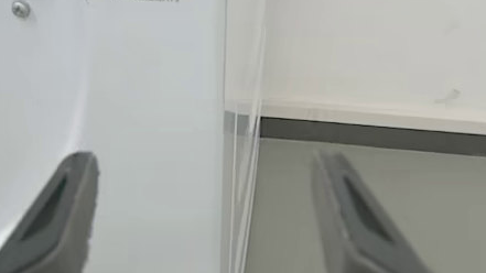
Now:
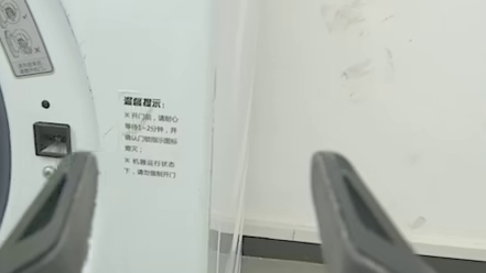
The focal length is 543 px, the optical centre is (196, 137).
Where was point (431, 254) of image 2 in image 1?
[458, 131]
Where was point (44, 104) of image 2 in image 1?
out of view
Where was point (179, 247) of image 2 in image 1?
[185, 95]
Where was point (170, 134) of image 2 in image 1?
out of view
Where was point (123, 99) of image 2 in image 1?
out of view
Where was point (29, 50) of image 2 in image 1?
out of view
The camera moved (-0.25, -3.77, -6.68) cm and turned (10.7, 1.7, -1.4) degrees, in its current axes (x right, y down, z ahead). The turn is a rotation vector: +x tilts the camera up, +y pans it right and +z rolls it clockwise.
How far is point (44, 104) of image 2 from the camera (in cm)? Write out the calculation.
Same point in image 1: out of view, so can't triangulate
Estimated depth ≈ 32.8 cm
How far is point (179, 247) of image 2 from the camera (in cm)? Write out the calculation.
Same point in image 1: (185, 95)
Lens distortion: small
Without the rotation = (185, 95) rotated by (-10.7, -1.7, 1.4) degrees = (169, 196)
Parallax in y = 196 − 247 = -51 px
Pixels from centre = 196 − 137 = 59 px
Depth = (focal length × move down − pixels from centre × move ahead) ÷ parallax = (543 × (-3.77) − 59 × (-6.68)) ÷ (-51) = (-2047.11 − (-394.12)) ÷ (-51) = -1652.99 ÷ (-51) = 32.4 cm
